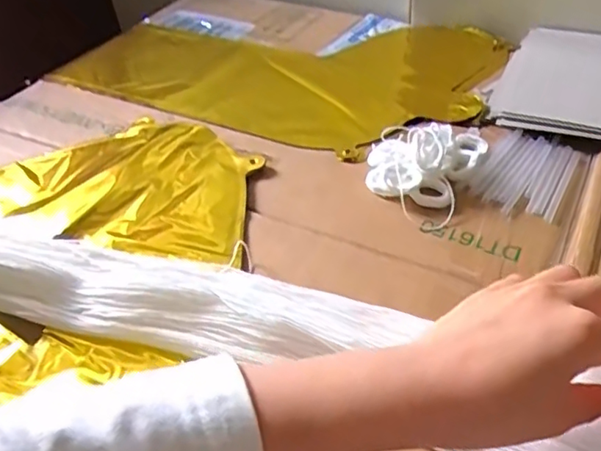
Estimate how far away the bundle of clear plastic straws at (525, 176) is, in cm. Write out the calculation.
Endpoints: (473, 176), (560, 211)
True size ≈ 6.6 cm
Size in the image = sqrt((560 - 473)^2 + (211 - 176)^2) = 94 px
Focal length ≈ 580 px
Depth = focal length * true size / size in the image = 580 * 6.6 / 94 = 40.7 cm
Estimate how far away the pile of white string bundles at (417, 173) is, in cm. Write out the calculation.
Endpoints: (476, 128), (420, 228)
True size ≈ 7.8 cm
Size in the image = sqrt((476 - 420)^2 + (228 - 128)^2) = 115 px
Depth = focal length * true size / size in the image = 580 * 7.8 / 115 = 39.3 cm
